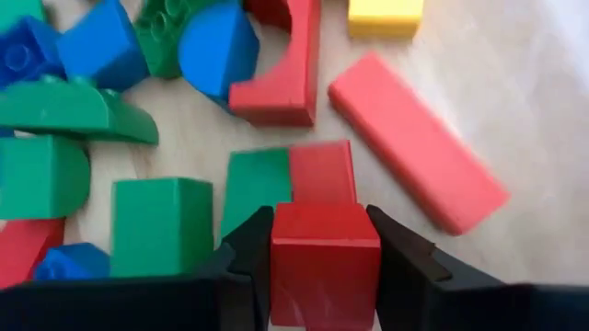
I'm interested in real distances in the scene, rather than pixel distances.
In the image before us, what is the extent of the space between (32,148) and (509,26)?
220mm

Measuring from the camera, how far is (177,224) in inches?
4.47

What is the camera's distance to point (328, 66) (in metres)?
0.137

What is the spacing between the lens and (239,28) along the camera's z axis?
4.77 inches

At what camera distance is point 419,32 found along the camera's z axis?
13.1 cm

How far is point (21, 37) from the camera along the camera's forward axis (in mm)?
149

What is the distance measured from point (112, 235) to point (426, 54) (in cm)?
15.0

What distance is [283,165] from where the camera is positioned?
0.128m

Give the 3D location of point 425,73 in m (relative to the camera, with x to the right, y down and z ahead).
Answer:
(0.056, -0.040, 0.128)

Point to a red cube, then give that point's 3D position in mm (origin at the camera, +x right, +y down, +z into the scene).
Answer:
(324, 250), at (7, 21, 74)

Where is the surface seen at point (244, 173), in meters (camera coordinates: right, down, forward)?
(-0.022, 0.003, 0.132)

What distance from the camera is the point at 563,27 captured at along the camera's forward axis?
0.392 ft

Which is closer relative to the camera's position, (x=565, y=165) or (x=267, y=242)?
(x=267, y=242)

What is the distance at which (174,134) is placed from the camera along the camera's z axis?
5.86 inches

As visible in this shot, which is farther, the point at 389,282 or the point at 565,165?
the point at 565,165

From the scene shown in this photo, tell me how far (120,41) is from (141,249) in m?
0.096

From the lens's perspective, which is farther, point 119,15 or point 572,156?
point 119,15

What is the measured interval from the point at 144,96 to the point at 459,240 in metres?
0.163
